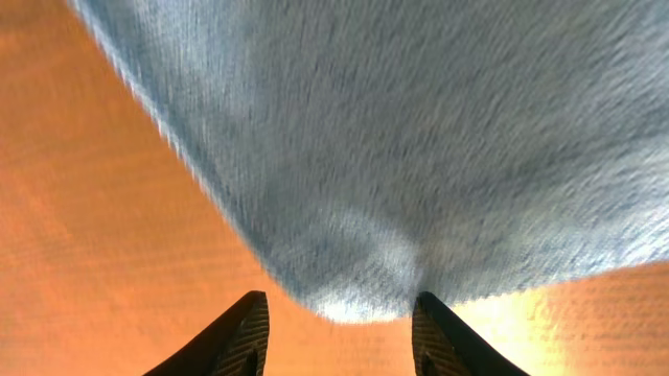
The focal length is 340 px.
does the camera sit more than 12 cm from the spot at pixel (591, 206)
no
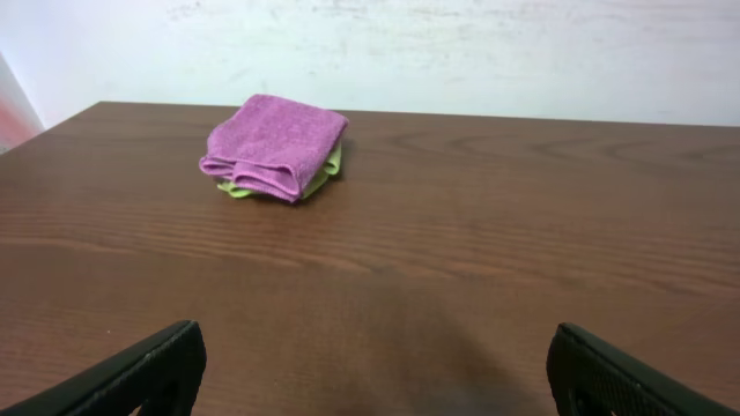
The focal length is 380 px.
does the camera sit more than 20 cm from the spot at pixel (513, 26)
yes
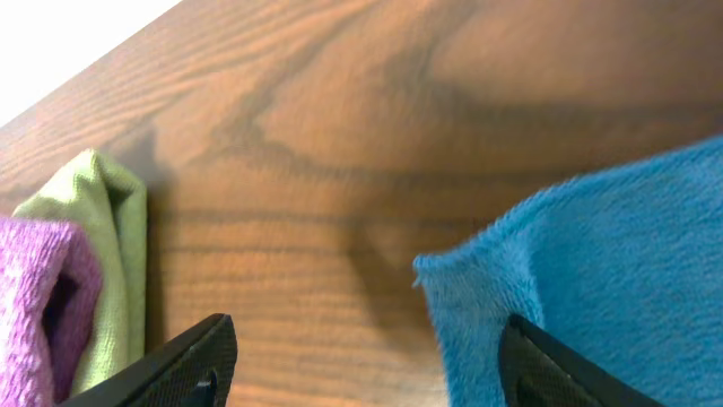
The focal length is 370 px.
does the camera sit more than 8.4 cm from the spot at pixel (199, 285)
yes
